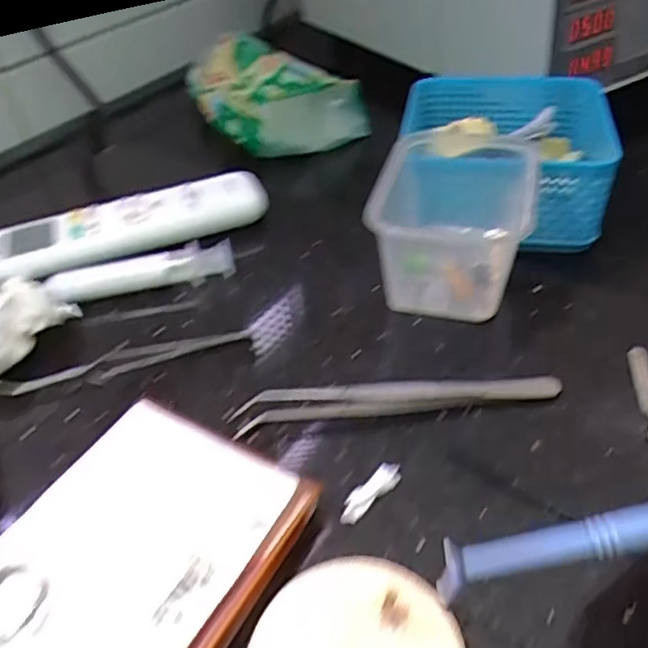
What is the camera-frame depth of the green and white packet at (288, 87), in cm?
56.4
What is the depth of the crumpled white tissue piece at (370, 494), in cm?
24.7
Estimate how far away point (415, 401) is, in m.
0.269
